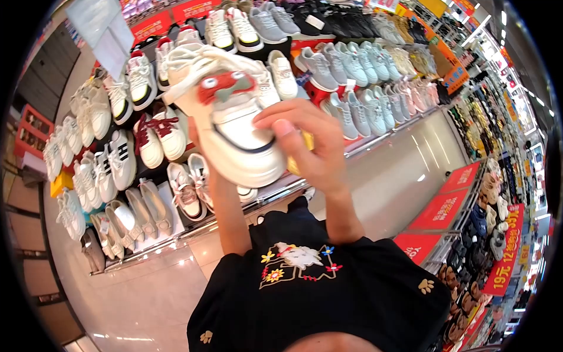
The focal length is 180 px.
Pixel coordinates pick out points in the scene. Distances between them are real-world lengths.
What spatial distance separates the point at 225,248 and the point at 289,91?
1.904ft

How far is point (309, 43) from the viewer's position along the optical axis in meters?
0.72

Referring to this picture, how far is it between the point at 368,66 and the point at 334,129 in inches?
33.77

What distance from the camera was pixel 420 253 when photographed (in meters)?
0.96

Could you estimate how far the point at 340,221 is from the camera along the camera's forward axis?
28.5cm

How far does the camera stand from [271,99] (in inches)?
24.53

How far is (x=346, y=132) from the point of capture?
75.9 cm

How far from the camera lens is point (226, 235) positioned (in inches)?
14.13

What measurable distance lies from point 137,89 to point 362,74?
96.7 cm

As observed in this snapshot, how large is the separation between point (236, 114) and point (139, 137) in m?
0.53

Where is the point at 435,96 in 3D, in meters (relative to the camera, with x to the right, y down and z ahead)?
(1.259, -0.646, 0.969)

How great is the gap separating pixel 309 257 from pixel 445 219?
5.466 ft

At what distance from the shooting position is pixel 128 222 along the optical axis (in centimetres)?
53.0

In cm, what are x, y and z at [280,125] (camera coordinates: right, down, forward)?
(-0.1, -4.5, 15.9)

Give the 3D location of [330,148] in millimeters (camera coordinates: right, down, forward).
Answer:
(49, -27, 174)

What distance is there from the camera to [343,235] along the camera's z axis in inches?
13.19

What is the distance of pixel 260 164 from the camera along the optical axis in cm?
18.2
